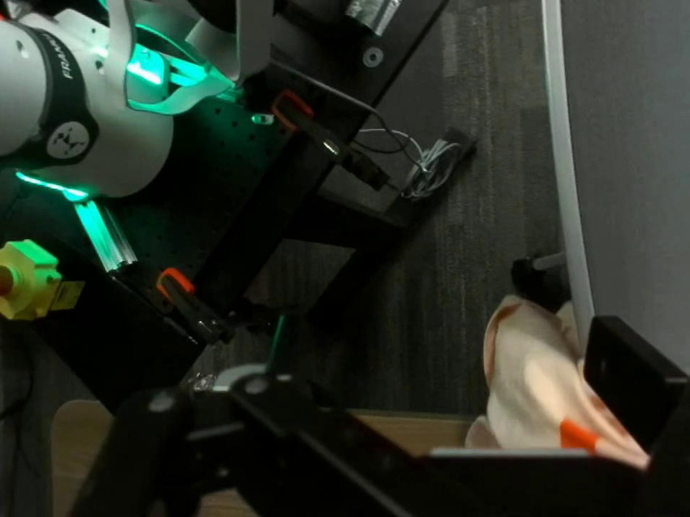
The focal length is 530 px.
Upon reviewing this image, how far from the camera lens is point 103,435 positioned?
740 mm

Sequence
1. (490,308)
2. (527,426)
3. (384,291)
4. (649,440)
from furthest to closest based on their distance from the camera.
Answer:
(384,291), (490,308), (527,426), (649,440)

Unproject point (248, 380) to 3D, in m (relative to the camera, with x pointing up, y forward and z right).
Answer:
(-0.027, 0.115, -0.021)

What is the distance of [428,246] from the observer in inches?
51.70

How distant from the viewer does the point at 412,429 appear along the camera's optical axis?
608 millimetres

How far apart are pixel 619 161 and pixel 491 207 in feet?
3.477

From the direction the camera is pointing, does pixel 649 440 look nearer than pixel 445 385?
Yes

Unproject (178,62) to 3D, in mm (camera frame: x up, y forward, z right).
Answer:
(201, 541, -170)

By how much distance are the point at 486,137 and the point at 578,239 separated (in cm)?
109.5

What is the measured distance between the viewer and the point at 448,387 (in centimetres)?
129.4

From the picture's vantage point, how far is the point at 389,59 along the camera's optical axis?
0.517 metres

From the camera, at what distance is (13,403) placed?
172.8 cm

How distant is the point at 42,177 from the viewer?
1.631 ft

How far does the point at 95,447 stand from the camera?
0.744m

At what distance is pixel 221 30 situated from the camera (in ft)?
1.398

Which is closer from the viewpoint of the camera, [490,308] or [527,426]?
[527,426]

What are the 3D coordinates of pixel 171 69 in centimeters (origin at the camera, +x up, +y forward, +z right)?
(19.4, 54.3, -17.8)

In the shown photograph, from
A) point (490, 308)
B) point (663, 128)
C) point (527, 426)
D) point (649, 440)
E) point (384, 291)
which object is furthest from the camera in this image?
point (384, 291)

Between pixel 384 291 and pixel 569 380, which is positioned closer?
pixel 569 380

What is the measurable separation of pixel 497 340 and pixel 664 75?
0.611ft

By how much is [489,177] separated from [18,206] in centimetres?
98.3

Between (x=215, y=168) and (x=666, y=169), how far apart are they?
17.25 inches

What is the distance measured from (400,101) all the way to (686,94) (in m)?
1.154
